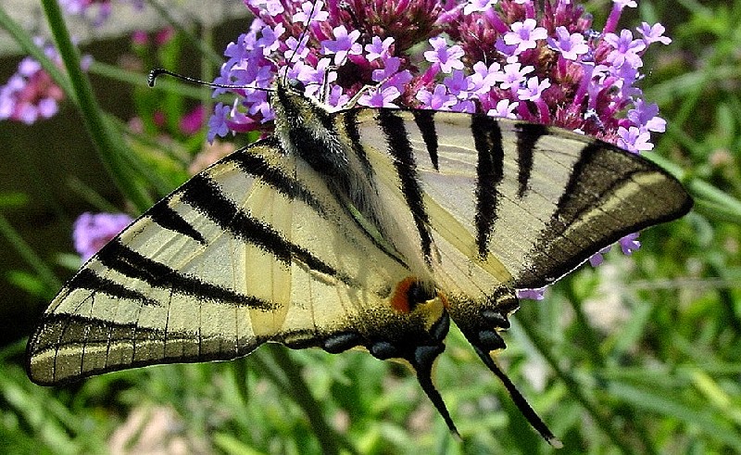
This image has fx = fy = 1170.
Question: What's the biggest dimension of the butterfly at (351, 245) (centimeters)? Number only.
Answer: 6.8

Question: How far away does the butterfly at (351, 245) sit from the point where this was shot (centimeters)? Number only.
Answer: 12.8

